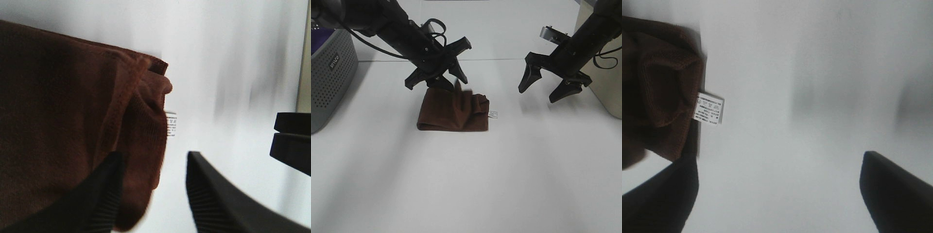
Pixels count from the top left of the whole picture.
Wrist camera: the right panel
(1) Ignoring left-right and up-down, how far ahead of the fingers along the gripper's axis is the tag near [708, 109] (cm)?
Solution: around 10.8 cm
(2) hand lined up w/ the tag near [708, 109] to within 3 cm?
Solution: no
